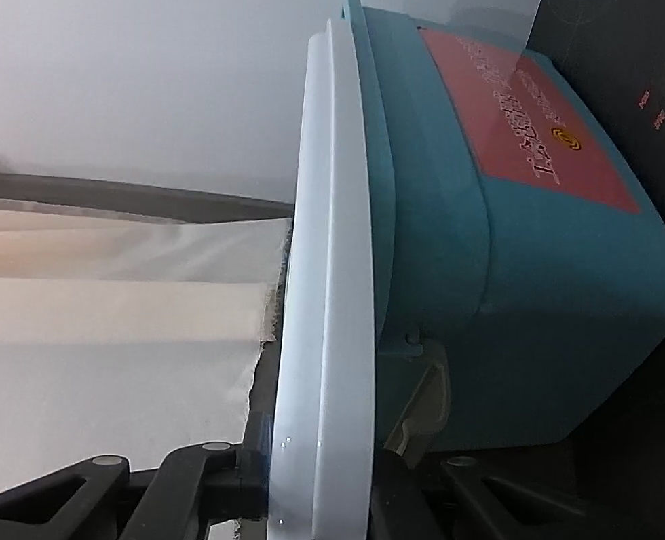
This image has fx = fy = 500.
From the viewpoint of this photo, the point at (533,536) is 6.1 cm away.
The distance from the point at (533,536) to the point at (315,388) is 4.9 cm.
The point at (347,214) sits 12.3 cm from the camera.
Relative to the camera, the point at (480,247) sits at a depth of 16.6 cm.
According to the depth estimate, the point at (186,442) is 32.9 cm from the camera.
